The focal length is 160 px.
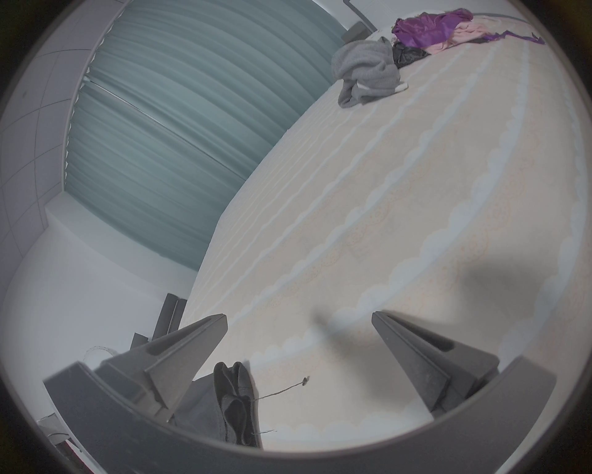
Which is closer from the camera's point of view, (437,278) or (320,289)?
(437,278)

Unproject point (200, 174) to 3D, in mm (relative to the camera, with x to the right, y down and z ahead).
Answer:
(-933, -617, 1372)

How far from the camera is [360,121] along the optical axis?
0.785 feet

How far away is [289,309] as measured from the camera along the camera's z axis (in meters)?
0.157

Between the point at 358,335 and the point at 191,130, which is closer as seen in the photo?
the point at 358,335

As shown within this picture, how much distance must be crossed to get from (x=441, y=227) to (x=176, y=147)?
1.815m

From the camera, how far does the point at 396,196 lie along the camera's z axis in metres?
0.123

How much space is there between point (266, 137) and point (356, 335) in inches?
61.17

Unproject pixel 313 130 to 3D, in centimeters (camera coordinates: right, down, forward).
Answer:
(5.6, -33.4, 44.1)

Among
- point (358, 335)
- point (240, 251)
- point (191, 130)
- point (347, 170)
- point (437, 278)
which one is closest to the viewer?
point (437, 278)

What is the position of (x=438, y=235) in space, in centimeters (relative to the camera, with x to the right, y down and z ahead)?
(9.4, -0.1, 8.3)

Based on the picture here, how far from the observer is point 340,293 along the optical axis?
122mm

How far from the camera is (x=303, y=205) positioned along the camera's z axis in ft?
0.800

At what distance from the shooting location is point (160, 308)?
5.606 feet

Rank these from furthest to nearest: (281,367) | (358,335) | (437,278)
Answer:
(281,367)
(358,335)
(437,278)

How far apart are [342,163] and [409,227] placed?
153 millimetres

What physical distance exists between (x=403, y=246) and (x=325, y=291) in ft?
0.240

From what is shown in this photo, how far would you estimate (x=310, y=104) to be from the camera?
114.7 centimetres

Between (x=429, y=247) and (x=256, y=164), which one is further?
(x=256, y=164)

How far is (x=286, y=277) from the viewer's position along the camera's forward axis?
0.186 metres

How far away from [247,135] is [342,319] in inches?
61.16

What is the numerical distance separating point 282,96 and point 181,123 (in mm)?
924

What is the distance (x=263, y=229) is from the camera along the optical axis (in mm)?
322
